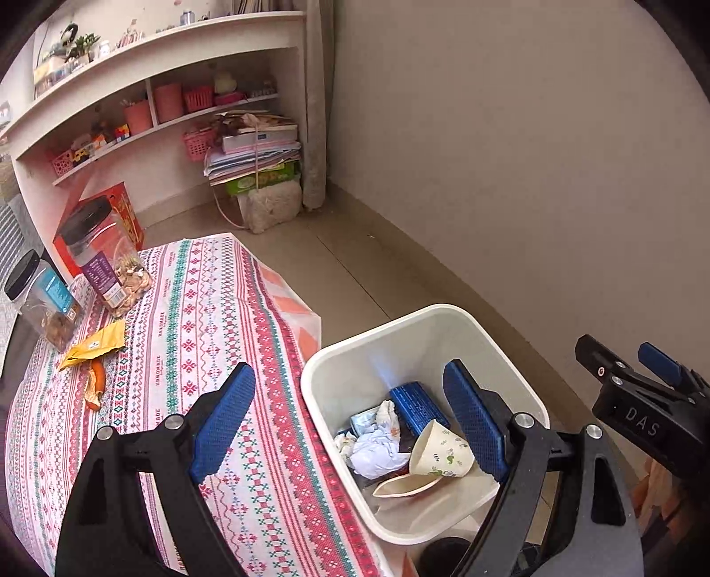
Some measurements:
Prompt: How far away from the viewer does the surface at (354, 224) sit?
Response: 94.1 cm

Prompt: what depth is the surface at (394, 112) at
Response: 59.4 cm

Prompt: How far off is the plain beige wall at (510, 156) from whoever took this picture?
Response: 39.4 cm

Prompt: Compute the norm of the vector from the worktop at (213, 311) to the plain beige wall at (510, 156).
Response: 55.2 cm

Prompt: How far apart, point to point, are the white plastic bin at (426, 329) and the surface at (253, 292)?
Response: 24.9 cm

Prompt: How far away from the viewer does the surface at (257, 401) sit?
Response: 24.9 cm

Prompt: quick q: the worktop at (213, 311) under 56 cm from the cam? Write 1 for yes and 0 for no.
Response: 1

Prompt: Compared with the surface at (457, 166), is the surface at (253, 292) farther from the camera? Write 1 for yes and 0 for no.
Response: 0

